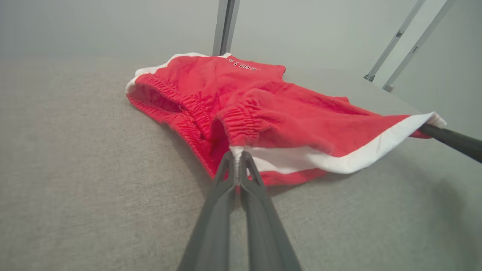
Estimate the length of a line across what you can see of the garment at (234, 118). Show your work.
Actual size: about 29.5 cm
Edges: (126, 93), (385, 153)
Size in pixels = sqrt((385 - 126)^2 + (153 - 93)^2) = 266 px
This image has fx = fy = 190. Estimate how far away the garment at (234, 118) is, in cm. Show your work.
Distance = focal length * actual size / size in pixels = 190 * 29.5 / 266 = 21.1 cm
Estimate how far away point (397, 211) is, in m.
0.196
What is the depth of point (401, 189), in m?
0.222
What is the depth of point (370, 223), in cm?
17.6
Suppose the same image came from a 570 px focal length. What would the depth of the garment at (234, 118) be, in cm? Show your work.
Distance = focal length * actual size / size in pixels = 570 * 29.5 / 266 = 63.2 cm
